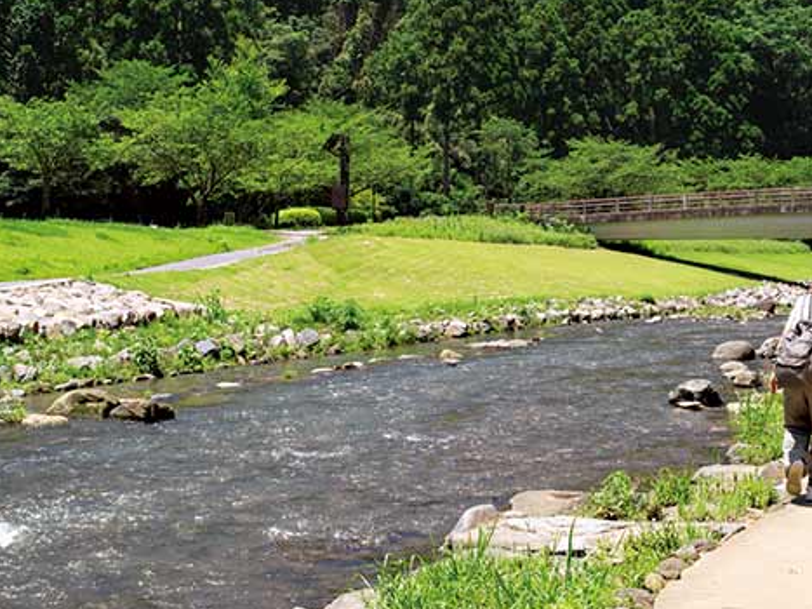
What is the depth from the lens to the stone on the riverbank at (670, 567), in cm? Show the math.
Edge pixels: (680, 557), (663, 579)
True span parallel to the image plane ≈ 19.5 cm
Apparent span = √((680 - 663)² + (579 - 557)²) = 28 px
Focal length ≈ 1220 px
Distance = focal length × true span / apparent span = 1220 × 19.5 / 28 = 849.6 cm
